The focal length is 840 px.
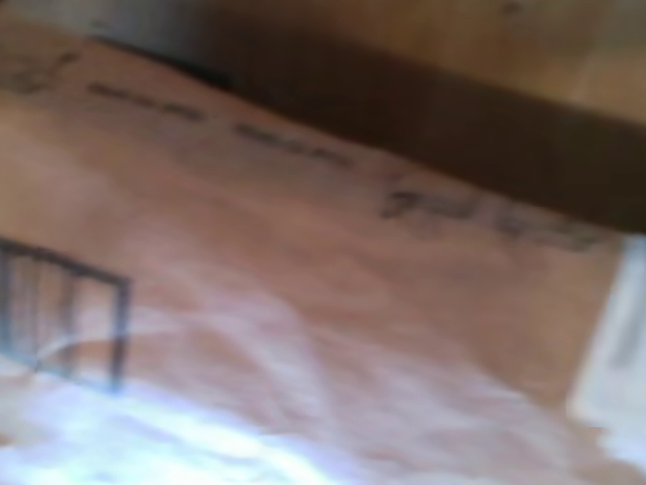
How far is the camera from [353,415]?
182mm

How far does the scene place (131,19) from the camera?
0.898ft

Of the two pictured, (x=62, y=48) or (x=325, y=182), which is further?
(x=62, y=48)

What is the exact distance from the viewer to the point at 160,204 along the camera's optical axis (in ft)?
0.587

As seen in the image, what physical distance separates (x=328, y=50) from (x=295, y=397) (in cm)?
11.8

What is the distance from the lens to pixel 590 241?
0.535ft

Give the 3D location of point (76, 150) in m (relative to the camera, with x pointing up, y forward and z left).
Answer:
(0.020, 0.183, 0.054)

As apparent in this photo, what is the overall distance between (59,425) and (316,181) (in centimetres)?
10.1

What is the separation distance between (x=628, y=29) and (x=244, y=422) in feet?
0.463

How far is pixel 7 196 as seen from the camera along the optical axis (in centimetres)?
18.6

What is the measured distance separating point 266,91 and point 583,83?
9.7 cm

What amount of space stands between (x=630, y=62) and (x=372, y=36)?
0.235 feet

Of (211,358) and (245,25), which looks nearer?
(211,358)

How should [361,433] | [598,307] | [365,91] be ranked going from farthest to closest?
[365,91], [361,433], [598,307]

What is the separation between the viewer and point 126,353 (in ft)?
0.632

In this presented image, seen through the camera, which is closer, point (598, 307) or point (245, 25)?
point (598, 307)

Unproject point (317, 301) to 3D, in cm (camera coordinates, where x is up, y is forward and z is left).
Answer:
(-1.2, 17.5, 0.1)

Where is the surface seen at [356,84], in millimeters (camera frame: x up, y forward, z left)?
(49, 259, -10)

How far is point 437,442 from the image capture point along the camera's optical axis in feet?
0.588

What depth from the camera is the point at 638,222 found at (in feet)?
0.827

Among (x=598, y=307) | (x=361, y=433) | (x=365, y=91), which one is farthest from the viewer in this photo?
(x=365, y=91)

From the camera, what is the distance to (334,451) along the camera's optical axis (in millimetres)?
187
